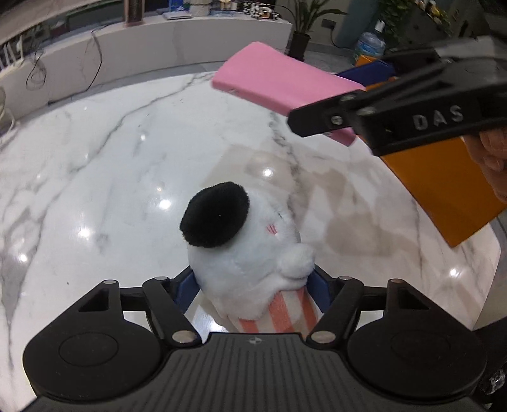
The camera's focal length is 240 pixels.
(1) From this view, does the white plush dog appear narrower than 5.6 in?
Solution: Yes
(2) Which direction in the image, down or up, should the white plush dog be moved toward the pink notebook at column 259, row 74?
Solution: Up
